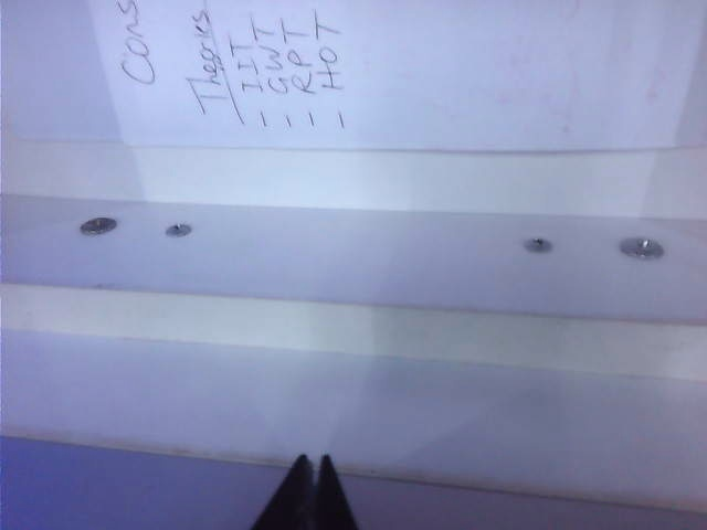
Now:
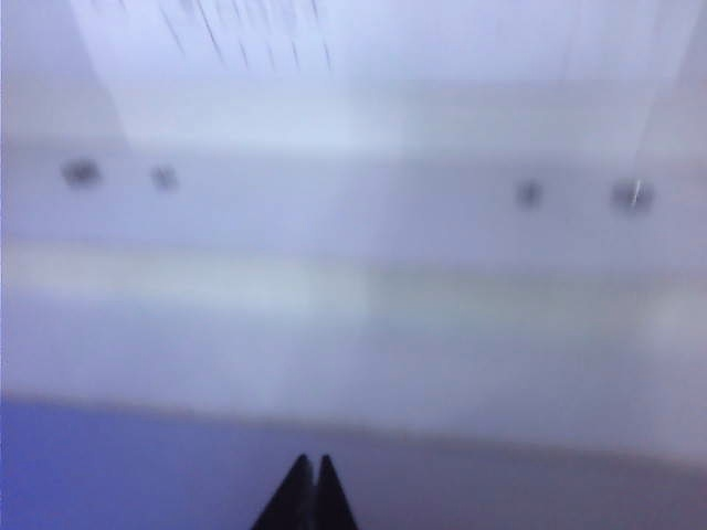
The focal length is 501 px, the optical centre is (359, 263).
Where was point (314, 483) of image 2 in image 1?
on the gripper
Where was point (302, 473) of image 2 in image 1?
on the gripper
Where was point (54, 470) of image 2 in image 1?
out of view
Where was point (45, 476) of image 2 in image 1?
out of view
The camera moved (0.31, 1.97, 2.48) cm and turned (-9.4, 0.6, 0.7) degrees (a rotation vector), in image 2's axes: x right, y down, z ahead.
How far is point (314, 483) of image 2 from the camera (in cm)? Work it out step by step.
In image 1: it moves with the camera, so can't triangulate
Depth ~ 8.4 cm
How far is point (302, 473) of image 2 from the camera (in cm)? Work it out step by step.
In image 1: it moves with the camera, so can't triangulate
Depth ~ 8.6 cm
